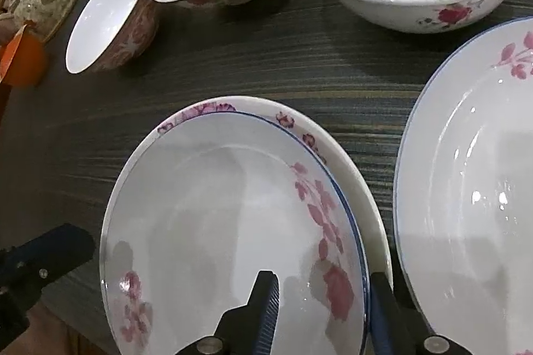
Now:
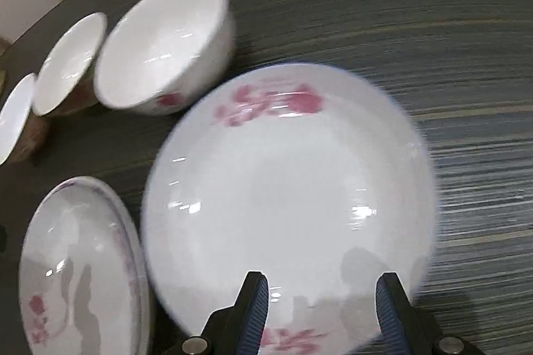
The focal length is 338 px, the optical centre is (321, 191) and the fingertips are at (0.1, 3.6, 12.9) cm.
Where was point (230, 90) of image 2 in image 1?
[527, 31]
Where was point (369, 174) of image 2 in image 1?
out of view
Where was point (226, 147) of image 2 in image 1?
[505, 100]
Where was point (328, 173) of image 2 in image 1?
out of view
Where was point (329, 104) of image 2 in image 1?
out of view
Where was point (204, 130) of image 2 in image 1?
[484, 69]
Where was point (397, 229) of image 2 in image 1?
out of view
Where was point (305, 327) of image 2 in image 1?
out of view
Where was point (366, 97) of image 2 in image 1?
out of view
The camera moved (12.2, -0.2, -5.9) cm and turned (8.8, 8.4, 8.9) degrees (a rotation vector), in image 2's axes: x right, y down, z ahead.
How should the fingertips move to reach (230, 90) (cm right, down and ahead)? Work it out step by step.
Match in image 1: (527, 31)
Lens distortion: too large to triangulate
Estimated depth ≈ 20.2 cm
Right of the camera ≈ -5.7 cm
Down from the camera ≈ -6.4 cm
From the fingertips = (right, down, depth) − fingertips = (-5.7, -6.4, 20.2) − (0.1, 3.6, 12.9) = (-5.8, -10.0, 7.3) cm
Is that point where the fingertips would close? no
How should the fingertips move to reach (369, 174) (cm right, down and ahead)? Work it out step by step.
Match in image 1: out of view, so can't triangulate
Estimated depth ≈ 19.1 cm
Right of the camera = (x − centre x) × depth ÷ focal length = (369 − 321) × 19.1 ÷ 338 = 2.7 cm
Down from the camera = (y − centre y) × depth ÷ focal length = (174 − 191) × 19.1 ÷ 338 = -1.0 cm
From the fingertips = (right, down, depth) − fingertips = (2.7, -1.0, 19.1) − (0.1, 3.6, 12.9) = (2.6, -4.6, 6.2) cm
Is that point where the fingertips would close? no
